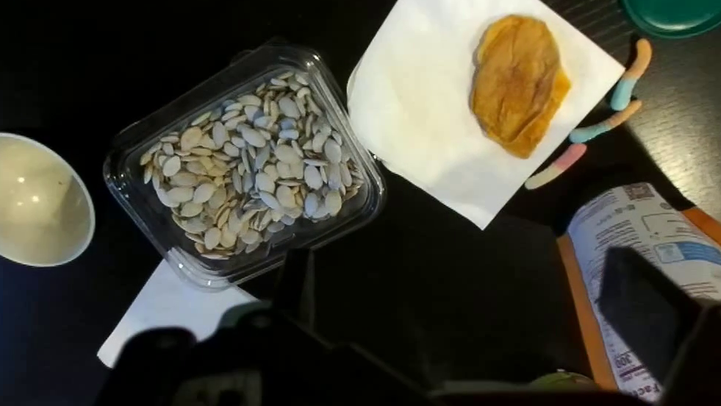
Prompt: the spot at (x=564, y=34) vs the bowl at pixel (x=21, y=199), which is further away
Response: bowl at pixel (x=21, y=199)

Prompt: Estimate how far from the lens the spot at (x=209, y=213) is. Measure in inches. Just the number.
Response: 18

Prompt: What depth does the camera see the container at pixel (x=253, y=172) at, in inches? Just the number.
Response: 17

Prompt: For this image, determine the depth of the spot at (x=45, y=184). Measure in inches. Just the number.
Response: 19

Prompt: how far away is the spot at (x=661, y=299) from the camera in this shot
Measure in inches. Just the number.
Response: 5

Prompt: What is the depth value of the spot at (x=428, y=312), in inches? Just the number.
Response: 20

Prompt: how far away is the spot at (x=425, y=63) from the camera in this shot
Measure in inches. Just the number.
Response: 16

